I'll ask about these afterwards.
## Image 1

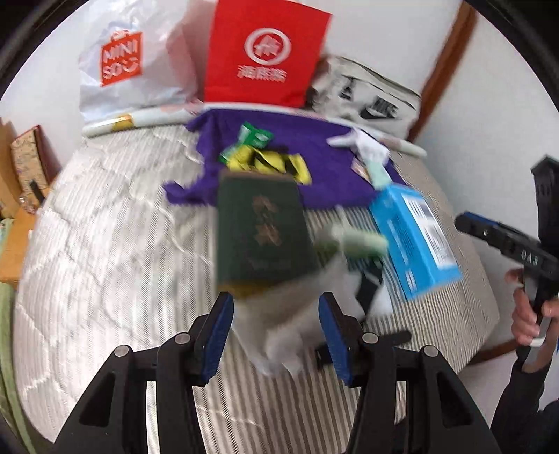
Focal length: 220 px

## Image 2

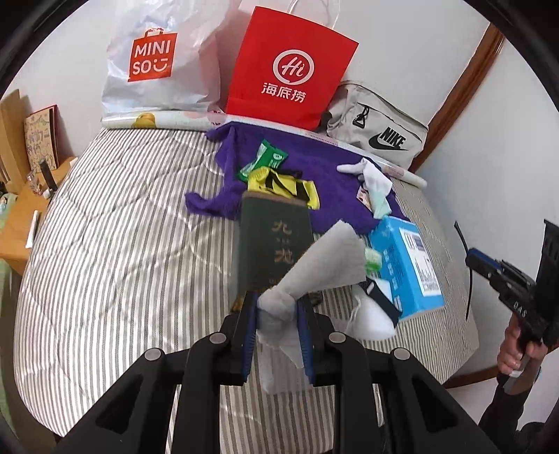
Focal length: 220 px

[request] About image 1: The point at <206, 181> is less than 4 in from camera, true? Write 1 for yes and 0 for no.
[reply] 0
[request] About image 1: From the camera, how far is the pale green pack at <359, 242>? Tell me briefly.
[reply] Looks like 8.1 in.
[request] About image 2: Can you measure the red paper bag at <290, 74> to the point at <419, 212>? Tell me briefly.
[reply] Somewhere around 18.9 in.
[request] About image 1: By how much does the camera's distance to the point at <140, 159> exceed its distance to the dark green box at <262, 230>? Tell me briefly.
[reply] Around 3.9 in, I think.
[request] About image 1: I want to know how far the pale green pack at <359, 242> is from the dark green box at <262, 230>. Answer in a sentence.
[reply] I get 4.1 in.
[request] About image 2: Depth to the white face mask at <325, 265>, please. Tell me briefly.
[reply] Roughly 4.4 in from the viewpoint.
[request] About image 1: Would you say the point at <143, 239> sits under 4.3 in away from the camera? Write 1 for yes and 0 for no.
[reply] 0
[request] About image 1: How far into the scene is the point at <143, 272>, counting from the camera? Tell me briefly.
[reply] 7.3 in or so.
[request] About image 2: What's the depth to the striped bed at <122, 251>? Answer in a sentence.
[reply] Its depth is about 8.0 in.
